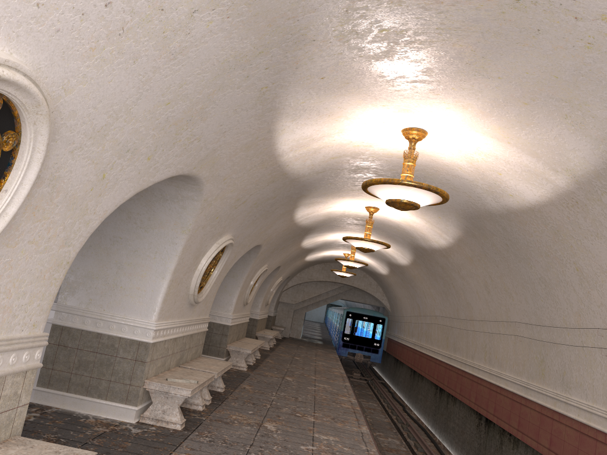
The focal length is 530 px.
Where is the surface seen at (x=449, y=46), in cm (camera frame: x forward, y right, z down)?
(418, 116, -144)

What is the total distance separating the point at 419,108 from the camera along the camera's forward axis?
5.47 meters

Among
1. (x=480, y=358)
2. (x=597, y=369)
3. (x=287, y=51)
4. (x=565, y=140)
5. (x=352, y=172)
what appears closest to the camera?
(x=287, y=51)

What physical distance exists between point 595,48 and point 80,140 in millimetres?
3512

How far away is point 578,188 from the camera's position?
5.46 m

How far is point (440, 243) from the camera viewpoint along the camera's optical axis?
11152 mm

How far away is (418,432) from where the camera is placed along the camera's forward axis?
14293mm

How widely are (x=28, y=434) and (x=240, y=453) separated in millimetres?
2230

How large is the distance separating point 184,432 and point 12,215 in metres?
4.35

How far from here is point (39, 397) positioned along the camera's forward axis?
21.3 ft

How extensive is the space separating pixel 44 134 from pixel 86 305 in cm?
437

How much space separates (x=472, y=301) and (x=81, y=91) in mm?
10062

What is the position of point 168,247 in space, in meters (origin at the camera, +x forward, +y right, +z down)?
(6.55, -1.69, 0.25)

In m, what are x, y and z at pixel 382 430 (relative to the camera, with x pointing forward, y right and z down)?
(14.21, 2.12, 5.49)

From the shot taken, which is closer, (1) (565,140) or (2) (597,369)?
(1) (565,140)

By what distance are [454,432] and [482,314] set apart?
3.40m

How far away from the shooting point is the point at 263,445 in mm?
6488

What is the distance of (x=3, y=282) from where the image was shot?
3241 mm

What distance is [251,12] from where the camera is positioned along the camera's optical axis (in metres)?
3.31

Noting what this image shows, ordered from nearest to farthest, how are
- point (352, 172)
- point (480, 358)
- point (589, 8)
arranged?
point (589, 8) < point (352, 172) < point (480, 358)

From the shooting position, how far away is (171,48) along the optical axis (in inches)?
127

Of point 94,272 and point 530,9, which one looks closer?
point 530,9

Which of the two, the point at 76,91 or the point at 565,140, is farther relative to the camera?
the point at 565,140
